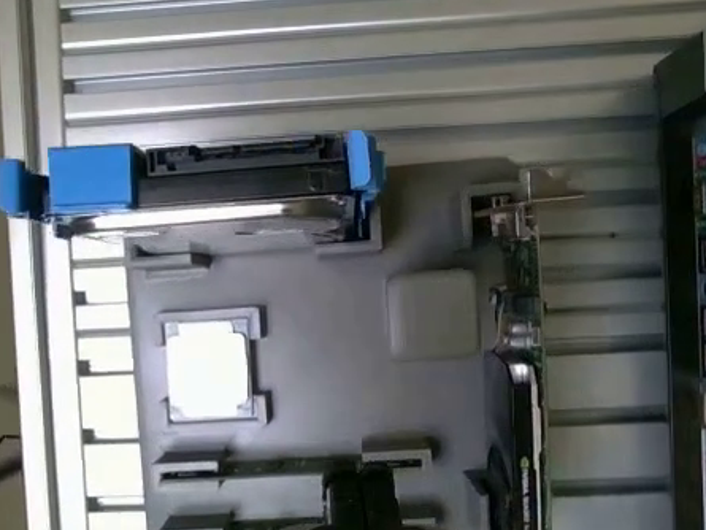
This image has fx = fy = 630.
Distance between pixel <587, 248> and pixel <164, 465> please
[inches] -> 10.0
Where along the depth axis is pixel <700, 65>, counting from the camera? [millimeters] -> 301
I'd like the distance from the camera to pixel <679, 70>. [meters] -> 0.319
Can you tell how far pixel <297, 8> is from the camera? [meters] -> 0.356
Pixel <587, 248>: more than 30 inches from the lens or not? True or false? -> false
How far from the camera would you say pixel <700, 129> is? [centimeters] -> 32.6
